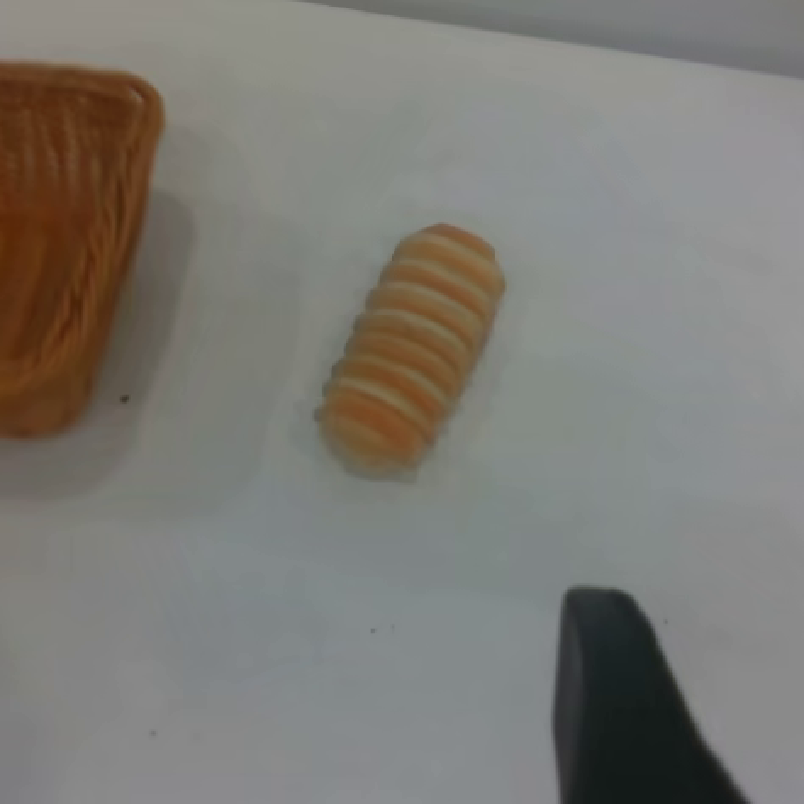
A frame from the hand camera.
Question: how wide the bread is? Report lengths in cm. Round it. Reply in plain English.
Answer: Something like 6 centimeters.

